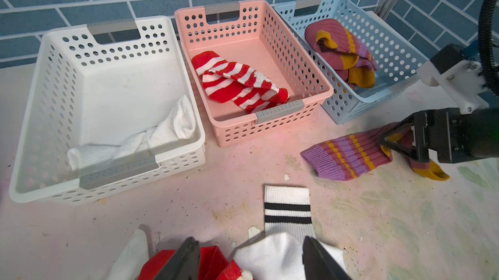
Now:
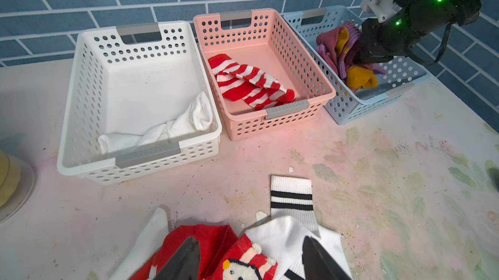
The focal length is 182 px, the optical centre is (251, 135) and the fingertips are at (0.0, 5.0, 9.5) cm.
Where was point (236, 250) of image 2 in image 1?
out of view
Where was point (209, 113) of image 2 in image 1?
[191, 120]
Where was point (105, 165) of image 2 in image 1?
[67, 188]
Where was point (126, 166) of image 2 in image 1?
[96, 186]
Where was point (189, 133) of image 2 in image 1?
[171, 142]
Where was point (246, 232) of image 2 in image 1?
[237, 252]
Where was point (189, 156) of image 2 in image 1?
[171, 168]
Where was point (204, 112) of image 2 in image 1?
[186, 118]
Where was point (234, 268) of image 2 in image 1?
out of view
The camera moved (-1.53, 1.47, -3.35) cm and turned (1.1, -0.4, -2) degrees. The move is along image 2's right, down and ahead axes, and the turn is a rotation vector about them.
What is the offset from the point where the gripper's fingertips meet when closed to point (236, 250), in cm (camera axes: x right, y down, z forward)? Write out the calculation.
Same point in image 1: out of view, so can't triangulate
Depth ≈ 22.3 cm
Right of the camera ≈ -1.8 cm
Down from the camera ≈ 13.2 cm
From the fingertips = (right, down, depth) − fingertips = (-1.8, 13.2, 22.3) − (0.0, 5.0, 9.5) = (-1.8, 8.2, 12.8) cm
Between the fingers? no
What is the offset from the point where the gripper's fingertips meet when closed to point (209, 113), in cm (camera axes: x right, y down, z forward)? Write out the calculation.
Same point in image 1: (191, 120)
Lens distortion: small
With the camera's turn undone = (191, 120) rotated by (-1.1, 0.4, 2) degrees = (193, 121)
Parallax in x = 193 − 209 = -16 px
Pixels from centre = 193 − 251 = -58 px
Depth = (focal length × move right − pixels from centre × move ahead) ÷ parallax = (182 × (-1.53) − (-58) × (-3.35)) ÷ (-16) = (-278.46 − 194.3) ÷ (-16) = -472.76 ÷ (-16) = 29.5 cm
Right of the camera ≈ -6.9 cm
Down from the camera ≈ -3.2 cm
From the fingertips = (right, down, depth) − fingertips = (-6.9, -3.2, 29.5) − (0.0, 5.0, 9.5) = (-6.9, -8.2, 20.0) cm
Between the fingers? no
